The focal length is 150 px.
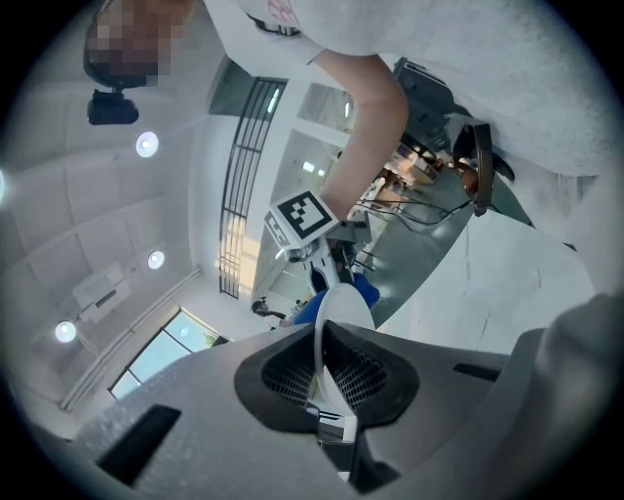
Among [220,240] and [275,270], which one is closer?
[220,240]

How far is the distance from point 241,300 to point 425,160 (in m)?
5.542

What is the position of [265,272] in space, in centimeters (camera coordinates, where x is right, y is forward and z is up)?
(-188.8, 516.2, -82.4)

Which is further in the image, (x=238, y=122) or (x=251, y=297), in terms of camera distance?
(x=251, y=297)

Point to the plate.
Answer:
(341, 317)

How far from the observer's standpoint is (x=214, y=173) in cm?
304.7

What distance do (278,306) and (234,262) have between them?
7.285 ft

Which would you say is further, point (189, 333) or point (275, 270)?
point (275, 270)

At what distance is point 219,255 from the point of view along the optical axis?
393.7 cm

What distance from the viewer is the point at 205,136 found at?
2656mm

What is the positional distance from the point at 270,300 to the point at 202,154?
503.1 centimetres

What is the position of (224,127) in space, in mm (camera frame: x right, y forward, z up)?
(-2193, 2540, 2902)

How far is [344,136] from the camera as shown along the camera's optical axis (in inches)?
91.02

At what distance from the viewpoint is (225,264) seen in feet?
13.271

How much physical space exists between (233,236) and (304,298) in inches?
141.12

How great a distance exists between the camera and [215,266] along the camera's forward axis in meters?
4.197

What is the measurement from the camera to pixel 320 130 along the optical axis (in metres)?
2.292

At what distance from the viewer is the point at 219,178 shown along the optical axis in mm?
3073
